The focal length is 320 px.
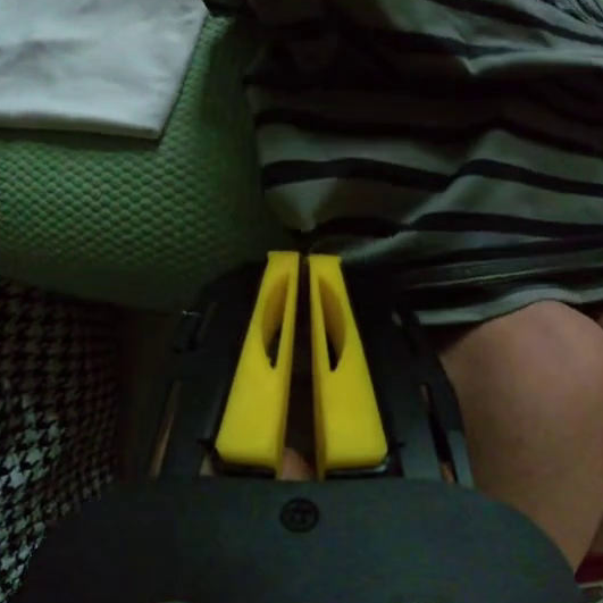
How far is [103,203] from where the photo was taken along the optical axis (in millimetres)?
193

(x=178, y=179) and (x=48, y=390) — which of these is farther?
(x=48, y=390)

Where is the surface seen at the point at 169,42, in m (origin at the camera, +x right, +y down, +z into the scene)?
(-0.108, -0.204, 0.189)

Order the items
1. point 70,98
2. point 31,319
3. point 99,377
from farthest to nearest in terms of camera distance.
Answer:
1. point 99,377
2. point 31,319
3. point 70,98

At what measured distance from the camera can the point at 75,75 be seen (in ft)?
0.577

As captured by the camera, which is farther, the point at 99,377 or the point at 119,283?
the point at 99,377

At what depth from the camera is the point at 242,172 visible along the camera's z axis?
20.1 cm

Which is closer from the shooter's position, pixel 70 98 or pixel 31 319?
pixel 70 98

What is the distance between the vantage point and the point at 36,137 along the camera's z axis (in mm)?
173

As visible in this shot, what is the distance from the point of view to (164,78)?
0.189m

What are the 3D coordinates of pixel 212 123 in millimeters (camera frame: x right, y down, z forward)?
(-63, -123, 195)

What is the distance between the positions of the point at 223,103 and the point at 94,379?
0.541 m

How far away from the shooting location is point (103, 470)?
590 millimetres

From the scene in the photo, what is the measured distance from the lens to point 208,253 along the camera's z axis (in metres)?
0.212

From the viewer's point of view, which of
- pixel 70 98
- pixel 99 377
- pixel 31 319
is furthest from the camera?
pixel 99 377

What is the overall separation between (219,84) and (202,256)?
0.128 metres

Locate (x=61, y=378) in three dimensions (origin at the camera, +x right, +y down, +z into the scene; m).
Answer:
(-0.397, 0.135, 0.437)

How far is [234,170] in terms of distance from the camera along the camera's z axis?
7.87 inches

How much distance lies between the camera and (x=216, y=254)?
21.3cm

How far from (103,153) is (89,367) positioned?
452 millimetres

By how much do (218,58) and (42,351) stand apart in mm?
470

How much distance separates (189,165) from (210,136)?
0.082 feet

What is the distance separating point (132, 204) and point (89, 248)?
0.050 metres
